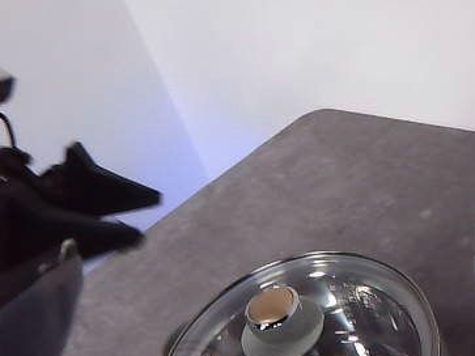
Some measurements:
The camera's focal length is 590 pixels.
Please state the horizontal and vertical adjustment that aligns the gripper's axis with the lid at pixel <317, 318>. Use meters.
You'd move 0.027 m right and 0.213 m down.

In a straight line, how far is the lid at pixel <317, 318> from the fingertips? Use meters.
I'd put it at 0.332 m.

